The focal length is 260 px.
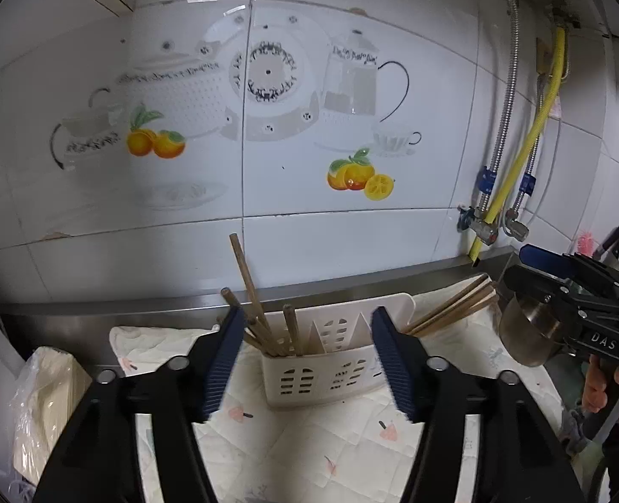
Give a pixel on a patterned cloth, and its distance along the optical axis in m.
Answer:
[288, 451], 0.259 m

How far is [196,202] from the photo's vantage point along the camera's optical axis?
10.49 inches

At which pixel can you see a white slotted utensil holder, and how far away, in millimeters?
(322,370), 263 millimeters

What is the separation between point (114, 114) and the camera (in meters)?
0.182

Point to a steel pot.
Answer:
(527, 332)

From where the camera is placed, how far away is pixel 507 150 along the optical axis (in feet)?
1.188

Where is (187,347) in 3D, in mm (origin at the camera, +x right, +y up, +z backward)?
(-160, -127, -305)

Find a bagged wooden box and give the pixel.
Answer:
(45,400)

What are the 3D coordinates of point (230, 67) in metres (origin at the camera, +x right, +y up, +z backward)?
(-0.077, 0.178, -0.200)

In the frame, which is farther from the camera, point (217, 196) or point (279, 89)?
point (217, 196)

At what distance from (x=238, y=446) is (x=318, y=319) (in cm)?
20.0

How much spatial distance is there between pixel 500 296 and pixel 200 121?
716 millimetres

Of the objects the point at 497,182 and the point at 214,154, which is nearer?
the point at 214,154

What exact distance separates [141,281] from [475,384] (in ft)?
1.173

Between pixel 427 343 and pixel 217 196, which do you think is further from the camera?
pixel 427 343

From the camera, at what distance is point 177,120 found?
21.3cm

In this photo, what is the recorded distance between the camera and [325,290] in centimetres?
37.1

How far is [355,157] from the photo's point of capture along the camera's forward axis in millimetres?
297

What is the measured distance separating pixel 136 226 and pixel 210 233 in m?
0.092

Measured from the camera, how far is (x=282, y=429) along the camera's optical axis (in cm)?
28.6

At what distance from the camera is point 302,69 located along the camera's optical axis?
0.222 metres
